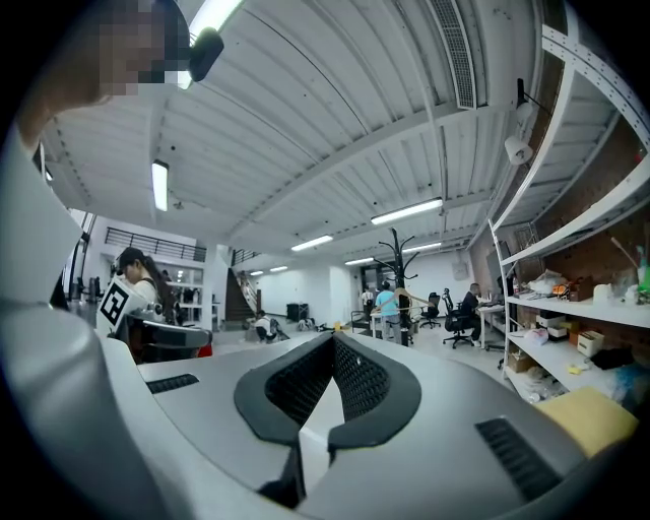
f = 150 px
* **the spot at 285,284 camera range:** 19.4 feet.
* **distance from the rack @ 399,263 to the spot at 432,293:** 15.4 feet.
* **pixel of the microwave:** Not in the image.
* **depth at the spot at 220,350:** 8.9 feet.
